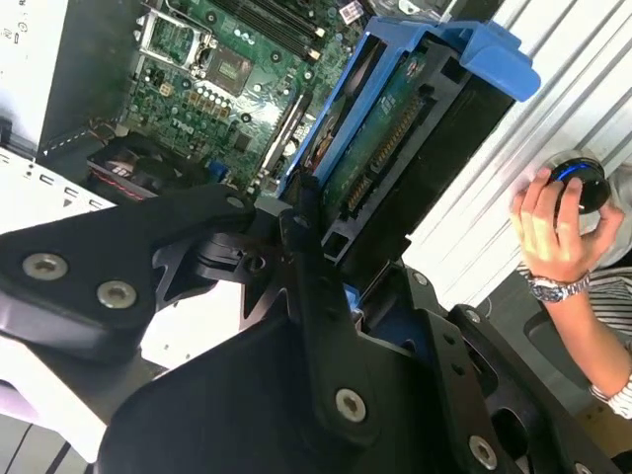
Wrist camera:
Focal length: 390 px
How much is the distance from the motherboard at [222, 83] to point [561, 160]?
About 16 inches
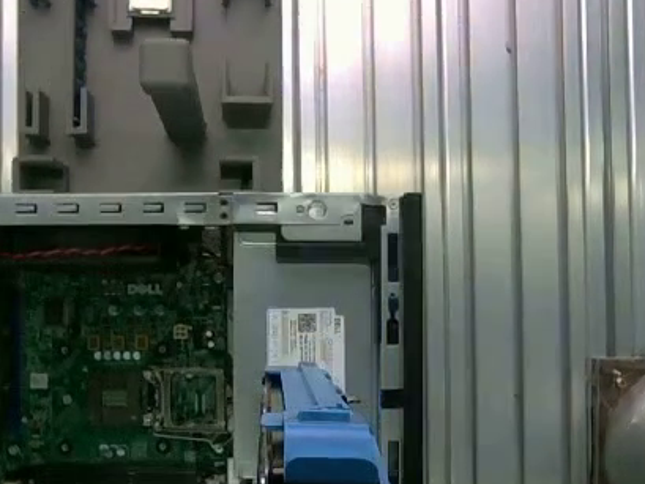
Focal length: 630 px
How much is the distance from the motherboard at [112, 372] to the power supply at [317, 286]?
About 8 inches
